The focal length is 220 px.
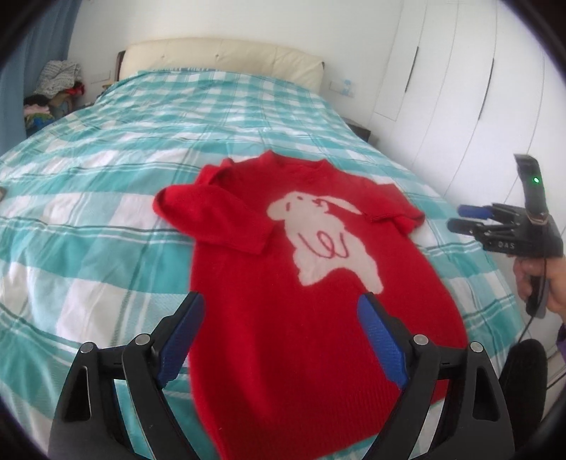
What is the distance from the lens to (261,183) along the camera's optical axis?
14.67 inches

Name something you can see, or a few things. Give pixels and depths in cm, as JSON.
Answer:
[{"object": "red sweater", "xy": [283, 318], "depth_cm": 18.6}]

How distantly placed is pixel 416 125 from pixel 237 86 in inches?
51.92

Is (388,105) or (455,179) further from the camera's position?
(388,105)

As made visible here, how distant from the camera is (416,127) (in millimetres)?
1271

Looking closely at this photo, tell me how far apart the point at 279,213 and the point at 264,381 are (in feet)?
0.758

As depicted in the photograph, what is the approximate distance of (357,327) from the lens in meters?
0.188

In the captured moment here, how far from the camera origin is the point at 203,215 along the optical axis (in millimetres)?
261

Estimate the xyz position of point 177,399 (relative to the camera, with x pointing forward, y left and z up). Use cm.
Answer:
(11.6, 7.7, -12.3)

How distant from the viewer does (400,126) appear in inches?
56.92

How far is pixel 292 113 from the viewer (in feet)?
3.530

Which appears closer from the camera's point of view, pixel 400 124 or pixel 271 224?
pixel 271 224

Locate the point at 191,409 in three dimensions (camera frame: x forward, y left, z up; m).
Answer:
(0.113, 0.065, -0.128)

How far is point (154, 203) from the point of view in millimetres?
254

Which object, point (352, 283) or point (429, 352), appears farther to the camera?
point (352, 283)

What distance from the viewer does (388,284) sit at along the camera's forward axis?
24.6 centimetres

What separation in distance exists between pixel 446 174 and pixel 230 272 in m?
1.461

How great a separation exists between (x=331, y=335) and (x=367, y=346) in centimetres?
3.7
